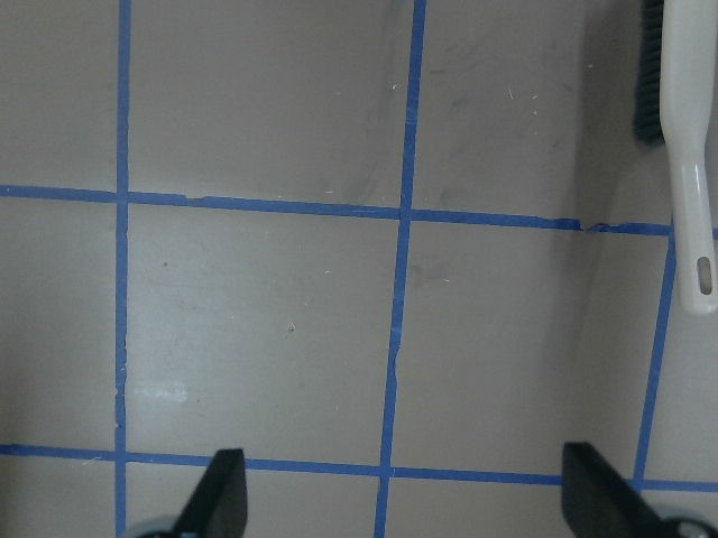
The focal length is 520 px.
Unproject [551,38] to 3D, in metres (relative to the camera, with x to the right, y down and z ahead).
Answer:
(0.159, -0.193, 0.431)

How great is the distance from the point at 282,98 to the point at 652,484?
0.491 m

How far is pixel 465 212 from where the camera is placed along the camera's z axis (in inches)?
17.78

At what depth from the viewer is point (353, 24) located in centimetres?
42.9

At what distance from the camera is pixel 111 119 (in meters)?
0.438

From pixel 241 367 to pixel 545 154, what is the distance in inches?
12.82

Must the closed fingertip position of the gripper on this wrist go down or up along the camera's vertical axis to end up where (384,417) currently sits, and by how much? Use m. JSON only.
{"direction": "down", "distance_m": 0.077}

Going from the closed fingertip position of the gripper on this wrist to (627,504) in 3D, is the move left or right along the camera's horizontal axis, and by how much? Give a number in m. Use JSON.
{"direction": "right", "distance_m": 0.045}

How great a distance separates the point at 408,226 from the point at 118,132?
25.9cm

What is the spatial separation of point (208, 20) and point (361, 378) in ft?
1.089

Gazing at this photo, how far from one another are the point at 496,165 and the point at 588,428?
0.258 meters

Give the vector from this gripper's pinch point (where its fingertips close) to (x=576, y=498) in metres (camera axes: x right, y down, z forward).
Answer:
(0.044, 0.002, -0.024)

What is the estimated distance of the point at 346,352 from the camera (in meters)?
0.469

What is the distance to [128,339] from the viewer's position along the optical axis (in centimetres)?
46.5

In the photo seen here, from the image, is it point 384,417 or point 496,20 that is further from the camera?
point 384,417

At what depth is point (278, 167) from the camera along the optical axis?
17.51 inches

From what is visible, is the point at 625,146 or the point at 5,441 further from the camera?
the point at 5,441

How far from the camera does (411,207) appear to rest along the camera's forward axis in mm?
451

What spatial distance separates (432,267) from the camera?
459 millimetres

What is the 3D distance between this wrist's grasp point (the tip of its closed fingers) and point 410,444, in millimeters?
340

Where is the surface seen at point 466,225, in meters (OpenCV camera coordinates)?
(0.092, -0.039, 0.454)

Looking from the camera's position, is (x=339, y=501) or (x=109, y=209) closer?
(x=109, y=209)

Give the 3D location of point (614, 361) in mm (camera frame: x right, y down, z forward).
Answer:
(231, 82, 473)

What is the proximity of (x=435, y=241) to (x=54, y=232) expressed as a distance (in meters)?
0.332

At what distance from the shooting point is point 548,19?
16.90 inches
